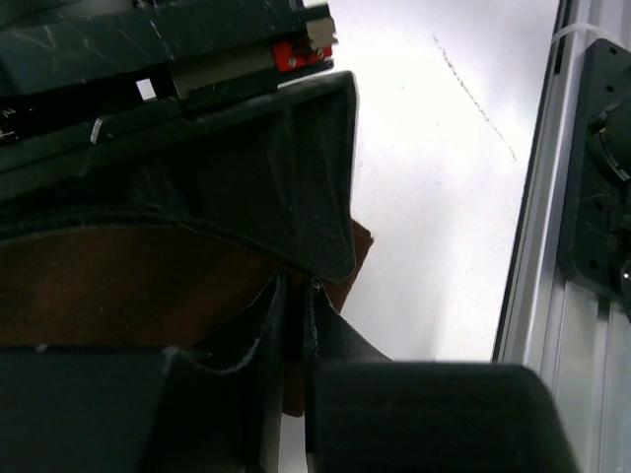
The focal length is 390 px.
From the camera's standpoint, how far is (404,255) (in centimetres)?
19.8

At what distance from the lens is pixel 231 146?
0.341 ft

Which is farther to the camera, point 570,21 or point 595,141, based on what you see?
point 570,21

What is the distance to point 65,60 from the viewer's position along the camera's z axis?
0.071 metres

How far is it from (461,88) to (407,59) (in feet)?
0.130

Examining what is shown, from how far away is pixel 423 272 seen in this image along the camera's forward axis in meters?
0.197

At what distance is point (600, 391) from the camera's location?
7.67 inches

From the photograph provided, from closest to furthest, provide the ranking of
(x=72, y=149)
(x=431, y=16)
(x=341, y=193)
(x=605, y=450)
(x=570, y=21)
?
(x=72, y=149) < (x=341, y=193) < (x=605, y=450) < (x=431, y=16) < (x=570, y=21)

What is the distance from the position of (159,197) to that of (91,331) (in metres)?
0.081

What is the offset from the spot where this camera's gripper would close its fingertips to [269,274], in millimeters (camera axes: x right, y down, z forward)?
(-12, -3, 11)

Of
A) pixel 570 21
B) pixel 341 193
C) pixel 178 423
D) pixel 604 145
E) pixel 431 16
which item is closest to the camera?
pixel 178 423

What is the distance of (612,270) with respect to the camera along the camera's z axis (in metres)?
0.211

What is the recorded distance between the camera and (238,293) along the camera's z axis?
0.158m

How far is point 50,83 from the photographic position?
0.230 ft

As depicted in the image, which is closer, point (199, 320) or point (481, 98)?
point (199, 320)

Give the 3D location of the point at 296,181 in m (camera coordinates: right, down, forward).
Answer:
(-0.006, -0.018, 0.120)

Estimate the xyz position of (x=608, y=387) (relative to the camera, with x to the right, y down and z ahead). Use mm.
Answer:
(152, 77, 196)

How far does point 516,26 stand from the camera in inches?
11.14

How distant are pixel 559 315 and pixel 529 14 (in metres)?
0.233

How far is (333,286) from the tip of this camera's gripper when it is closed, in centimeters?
2.2

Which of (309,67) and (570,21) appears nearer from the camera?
(309,67)

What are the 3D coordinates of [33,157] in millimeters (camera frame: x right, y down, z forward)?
(-54, -16, 74)

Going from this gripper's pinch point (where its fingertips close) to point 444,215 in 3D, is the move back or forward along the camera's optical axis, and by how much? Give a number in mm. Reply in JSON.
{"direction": "forward", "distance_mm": 62}

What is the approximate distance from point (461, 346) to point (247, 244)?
12.7 centimetres

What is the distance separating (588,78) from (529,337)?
19.4cm

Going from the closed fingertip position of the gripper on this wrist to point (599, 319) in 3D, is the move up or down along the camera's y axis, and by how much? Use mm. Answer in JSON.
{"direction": "down", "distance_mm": 27}

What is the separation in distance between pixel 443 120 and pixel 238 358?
0.687 feet
